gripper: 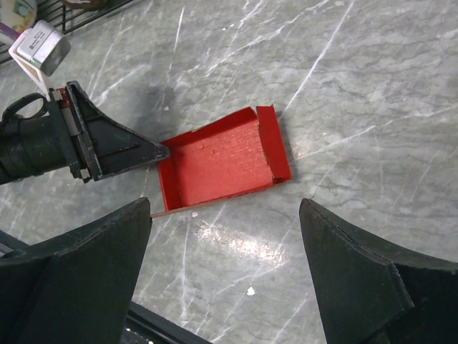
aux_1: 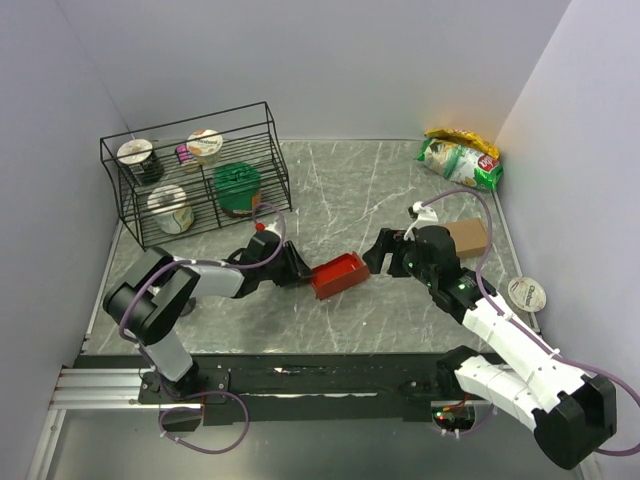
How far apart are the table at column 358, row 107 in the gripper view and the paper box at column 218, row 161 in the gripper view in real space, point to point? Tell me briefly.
approx 15.6 centimetres

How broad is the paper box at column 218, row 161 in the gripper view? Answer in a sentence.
I'd say 8.4 centimetres.

